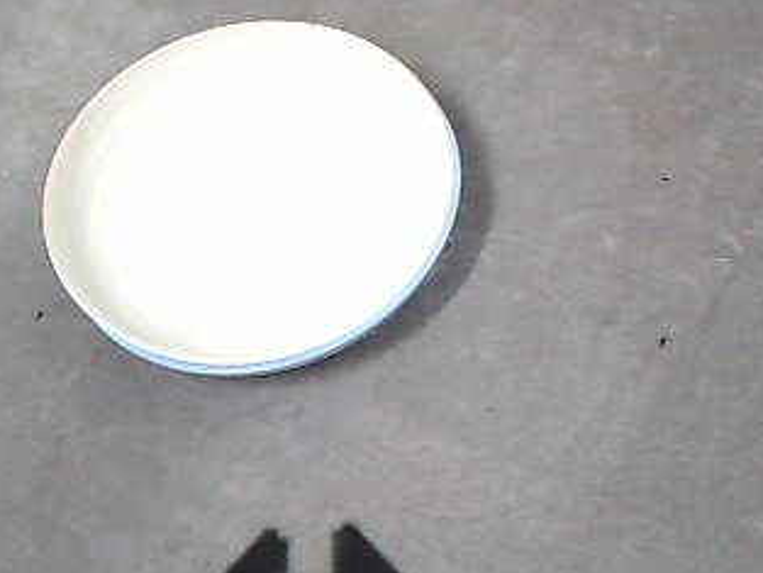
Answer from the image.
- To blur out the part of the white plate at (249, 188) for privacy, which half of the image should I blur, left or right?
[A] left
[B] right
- A
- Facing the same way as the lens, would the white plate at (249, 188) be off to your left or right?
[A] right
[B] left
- B
